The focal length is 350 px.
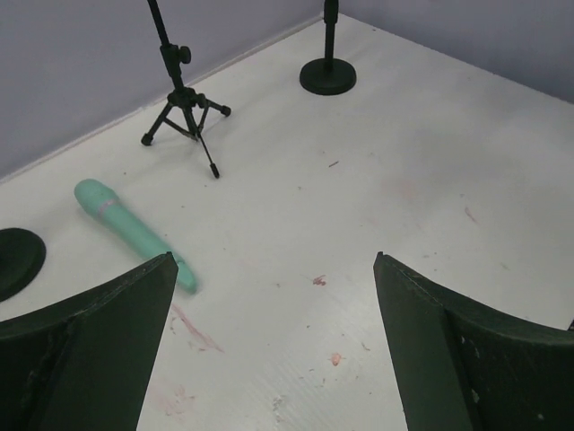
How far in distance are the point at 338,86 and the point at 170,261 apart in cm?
58.4

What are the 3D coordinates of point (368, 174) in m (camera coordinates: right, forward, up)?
(0.119, 0.531, 0.068)

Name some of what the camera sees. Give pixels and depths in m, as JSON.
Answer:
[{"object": "tripod stand", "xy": [184, 108], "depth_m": 0.516}]

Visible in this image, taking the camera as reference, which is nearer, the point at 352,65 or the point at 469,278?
the point at 469,278

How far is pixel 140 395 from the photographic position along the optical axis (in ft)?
0.379

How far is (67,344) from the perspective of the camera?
0.079 meters

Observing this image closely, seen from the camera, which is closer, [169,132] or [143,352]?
[143,352]

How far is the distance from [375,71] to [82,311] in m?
0.724

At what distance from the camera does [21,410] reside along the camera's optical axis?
0.067 meters

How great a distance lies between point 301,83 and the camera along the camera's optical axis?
67.8cm

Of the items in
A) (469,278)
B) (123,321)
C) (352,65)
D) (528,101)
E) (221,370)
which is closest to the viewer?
(123,321)

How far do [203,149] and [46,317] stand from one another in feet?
1.711

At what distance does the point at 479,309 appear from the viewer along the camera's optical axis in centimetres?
8.8

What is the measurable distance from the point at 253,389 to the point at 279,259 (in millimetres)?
155

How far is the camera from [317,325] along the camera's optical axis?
0.396 metres

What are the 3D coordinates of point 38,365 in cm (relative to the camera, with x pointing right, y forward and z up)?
(-5.0, 7.0, -2.9)

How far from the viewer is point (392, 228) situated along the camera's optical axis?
47.1 cm

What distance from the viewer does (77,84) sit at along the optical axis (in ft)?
1.866
